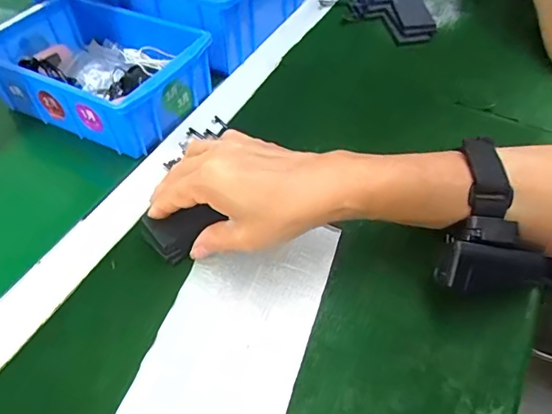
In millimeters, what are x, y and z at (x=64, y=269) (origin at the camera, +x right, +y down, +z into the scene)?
(-157, 47, 350)

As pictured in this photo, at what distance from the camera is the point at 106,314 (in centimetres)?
32.7

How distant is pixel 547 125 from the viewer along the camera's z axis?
456 mm

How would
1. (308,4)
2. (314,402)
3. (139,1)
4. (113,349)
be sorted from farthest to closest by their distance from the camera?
(308,4) → (139,1) → (113,349) → (314,402)

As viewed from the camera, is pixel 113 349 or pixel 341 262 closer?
pixel 113 349

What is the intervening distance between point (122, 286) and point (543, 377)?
1.030 m

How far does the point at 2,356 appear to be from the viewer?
1.006ft

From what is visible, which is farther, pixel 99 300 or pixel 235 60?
pixel 235 60

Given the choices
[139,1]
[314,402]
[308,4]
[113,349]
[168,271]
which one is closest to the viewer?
[314,402]

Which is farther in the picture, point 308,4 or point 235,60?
point 308,4

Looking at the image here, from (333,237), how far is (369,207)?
0.067m

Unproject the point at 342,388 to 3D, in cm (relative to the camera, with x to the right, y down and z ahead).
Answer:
(4.1, 11.3, 28.2)

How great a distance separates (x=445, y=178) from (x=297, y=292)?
127 millimetres

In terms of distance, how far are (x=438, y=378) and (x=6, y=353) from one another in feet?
0.926

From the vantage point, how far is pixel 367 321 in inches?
12.42

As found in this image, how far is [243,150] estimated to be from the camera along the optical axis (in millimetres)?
304

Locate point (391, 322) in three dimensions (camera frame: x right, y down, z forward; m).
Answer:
(0.080, 0.079, 0.314)

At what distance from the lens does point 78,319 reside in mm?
325

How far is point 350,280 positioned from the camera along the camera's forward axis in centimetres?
33.4

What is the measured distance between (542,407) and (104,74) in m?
1.098

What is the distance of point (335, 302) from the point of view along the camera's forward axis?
324 mm

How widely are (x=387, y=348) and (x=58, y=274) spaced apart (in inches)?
9.59

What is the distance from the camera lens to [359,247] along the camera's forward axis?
34.8cm
